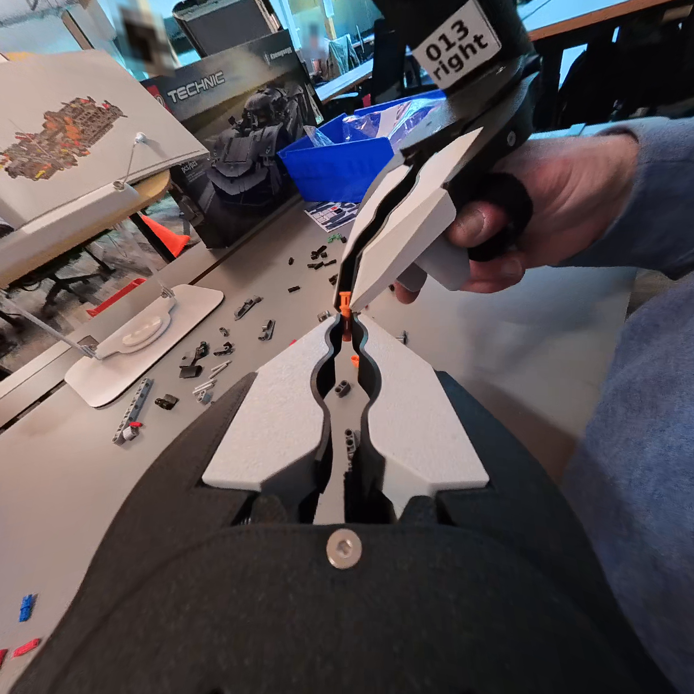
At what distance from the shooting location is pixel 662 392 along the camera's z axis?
0.367ft

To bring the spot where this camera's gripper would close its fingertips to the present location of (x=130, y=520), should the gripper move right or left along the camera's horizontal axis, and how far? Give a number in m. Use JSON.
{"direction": "left", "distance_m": 0.042}

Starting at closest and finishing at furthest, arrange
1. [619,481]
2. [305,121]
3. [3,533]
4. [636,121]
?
1. [619,481]
2. [636,121]
3. [3,533]
4. [305,121]

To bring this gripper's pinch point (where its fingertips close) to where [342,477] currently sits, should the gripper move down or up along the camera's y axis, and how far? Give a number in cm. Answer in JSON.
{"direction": "down", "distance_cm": 11.0}

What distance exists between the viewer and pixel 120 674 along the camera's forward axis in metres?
0.037

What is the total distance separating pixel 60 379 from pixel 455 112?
0.590 metres

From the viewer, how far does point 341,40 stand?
409.2 centimetres

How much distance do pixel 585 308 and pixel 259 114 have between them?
26.20 inches

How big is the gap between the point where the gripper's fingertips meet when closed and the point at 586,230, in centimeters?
16.0

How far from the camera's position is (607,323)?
229 millimetres

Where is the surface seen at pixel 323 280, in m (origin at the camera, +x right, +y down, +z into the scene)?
(-0.032, -0.092, 0.401)

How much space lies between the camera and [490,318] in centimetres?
26.8

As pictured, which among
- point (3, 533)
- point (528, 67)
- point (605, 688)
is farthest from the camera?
point (3, 533)

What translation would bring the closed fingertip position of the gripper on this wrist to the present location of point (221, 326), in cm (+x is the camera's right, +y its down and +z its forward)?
(-17.4, -1.3, 25.0)

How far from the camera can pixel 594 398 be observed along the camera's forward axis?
196 mm

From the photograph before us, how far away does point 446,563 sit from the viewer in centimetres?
4.7

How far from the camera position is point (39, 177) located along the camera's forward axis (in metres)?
0.316

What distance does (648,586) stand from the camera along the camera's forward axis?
74mm

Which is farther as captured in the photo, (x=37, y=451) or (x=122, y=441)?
(x=37, y=451)

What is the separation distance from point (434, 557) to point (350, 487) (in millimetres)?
167

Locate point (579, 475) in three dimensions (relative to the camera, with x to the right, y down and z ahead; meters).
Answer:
(0.119, 0.066, 0.149)

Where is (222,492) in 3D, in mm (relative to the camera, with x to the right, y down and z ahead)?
(-26, 31, 62)

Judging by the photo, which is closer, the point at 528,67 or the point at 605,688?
the point at 605,688

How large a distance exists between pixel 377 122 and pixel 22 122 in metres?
0.539

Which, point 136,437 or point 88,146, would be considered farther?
point 88,146

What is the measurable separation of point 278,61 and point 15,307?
0.639 metres

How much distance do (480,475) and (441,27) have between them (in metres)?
0.215
